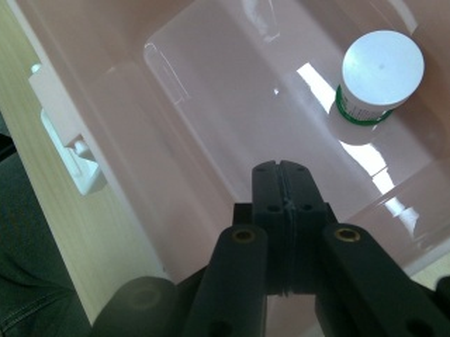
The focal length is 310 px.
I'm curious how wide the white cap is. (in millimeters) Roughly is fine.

roughly 39 millimeters

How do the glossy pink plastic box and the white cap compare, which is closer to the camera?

the white cap

